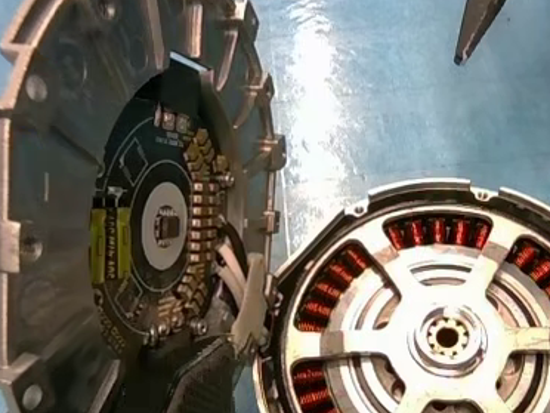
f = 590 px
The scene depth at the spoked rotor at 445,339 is 13.5 centimeters.
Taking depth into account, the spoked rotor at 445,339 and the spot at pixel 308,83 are 12.6 centimeters apart.
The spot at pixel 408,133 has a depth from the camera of 20.9 centimeters.
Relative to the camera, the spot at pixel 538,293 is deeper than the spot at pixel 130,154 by 3.9 centimeters.
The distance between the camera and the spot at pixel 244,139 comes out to 13.2 centimeters.
